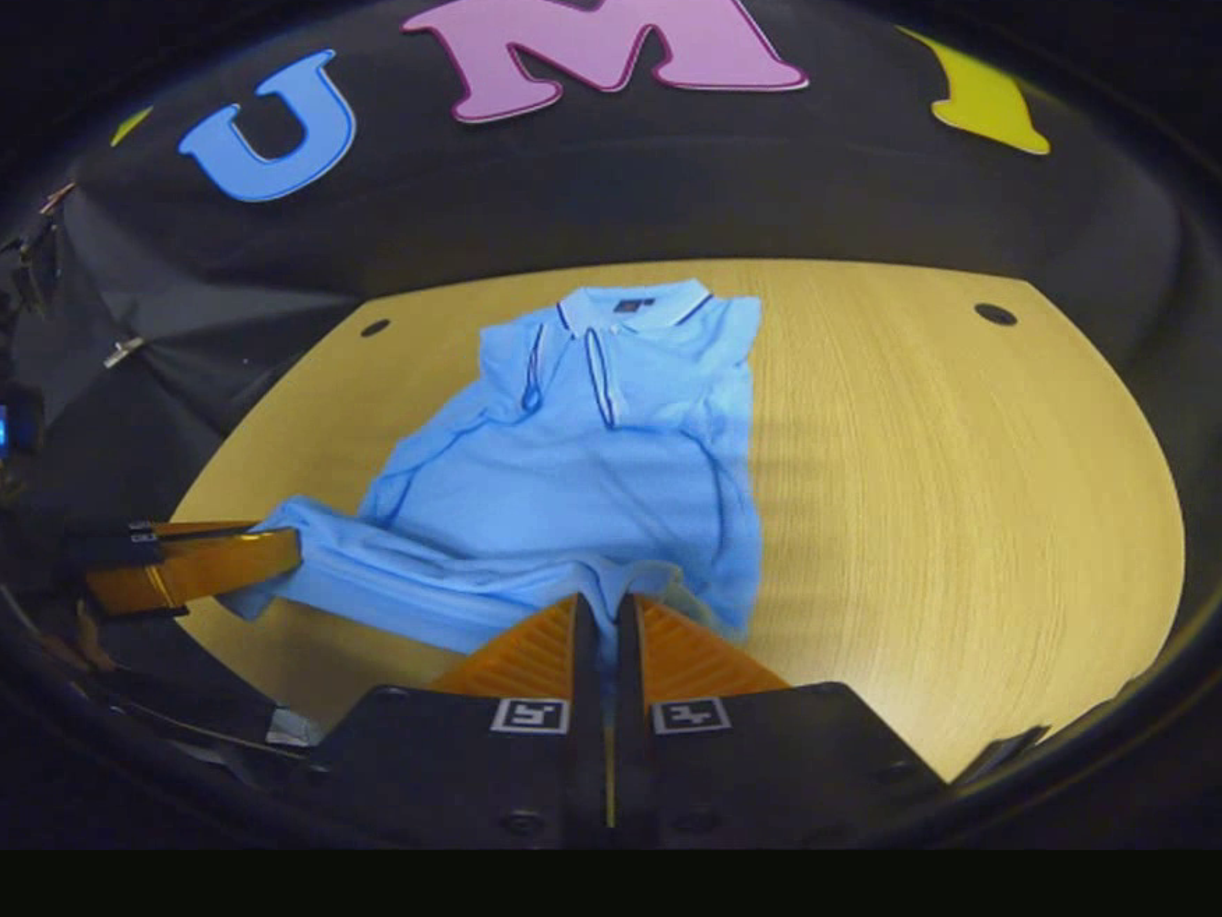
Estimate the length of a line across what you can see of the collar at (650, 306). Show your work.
Physical span ≈ 17.8 cm
Endpoints: (558, 314), (706, 302)
Span in pixels = √((706 - 558)² + (314 - 302)²) = 148 px
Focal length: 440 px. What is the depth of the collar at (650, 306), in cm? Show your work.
Depth = focal length × physical span / span in pixels = 440 × 17.8 / 148 = 52.9 cm
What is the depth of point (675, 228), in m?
0.559
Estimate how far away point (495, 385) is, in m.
0.459
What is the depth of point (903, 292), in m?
0.458
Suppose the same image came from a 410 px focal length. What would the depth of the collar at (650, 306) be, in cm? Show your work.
Depth = focal length × physical span / span in pixels = 410 × 17.8 / 148 = 49.3 cm
